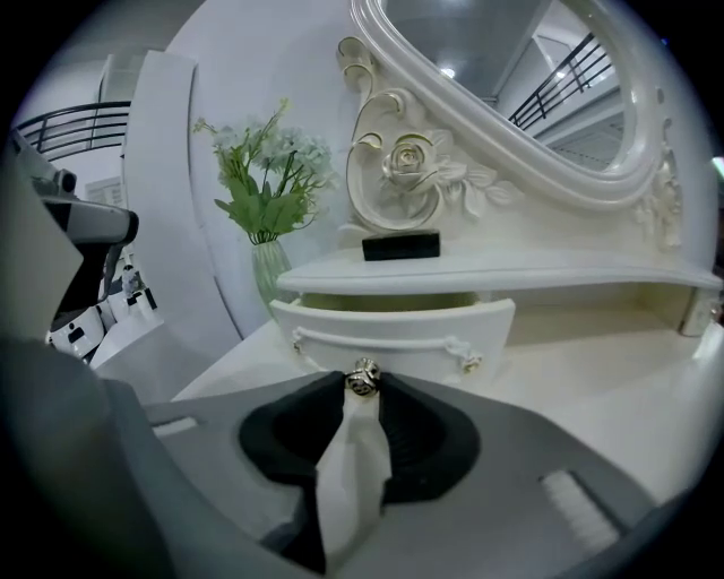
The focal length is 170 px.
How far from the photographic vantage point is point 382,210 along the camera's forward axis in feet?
0.71

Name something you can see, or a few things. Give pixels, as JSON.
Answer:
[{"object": "oval mirror", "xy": [508, 101]}, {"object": "small drawer", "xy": [396, 325]}]

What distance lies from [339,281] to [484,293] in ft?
0.32

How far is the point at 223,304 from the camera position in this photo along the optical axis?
59.1cm

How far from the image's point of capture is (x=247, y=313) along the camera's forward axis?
576mm

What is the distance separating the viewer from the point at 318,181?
193 mm

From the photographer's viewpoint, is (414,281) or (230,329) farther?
(230,329)

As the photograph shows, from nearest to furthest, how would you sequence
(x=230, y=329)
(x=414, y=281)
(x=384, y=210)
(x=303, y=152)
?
(x=414, y=281) → (x=303, y=152) → (x=384, y=210) → (x=230, y=329)

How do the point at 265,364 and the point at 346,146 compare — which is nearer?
the point at 265,364

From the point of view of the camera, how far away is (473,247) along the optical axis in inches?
5.64

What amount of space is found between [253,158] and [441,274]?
0.23 metres

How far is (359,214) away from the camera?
0.727 ft

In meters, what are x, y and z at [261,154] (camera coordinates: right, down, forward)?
(-0.114, -0.153, 0.147)

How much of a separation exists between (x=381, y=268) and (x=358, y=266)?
0.03m

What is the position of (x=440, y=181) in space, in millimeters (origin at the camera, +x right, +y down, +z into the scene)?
(92, -126, 171)

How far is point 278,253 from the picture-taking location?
21.8 centimetres

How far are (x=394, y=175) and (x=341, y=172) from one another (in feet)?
0.42

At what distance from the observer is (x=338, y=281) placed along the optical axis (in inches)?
4.68
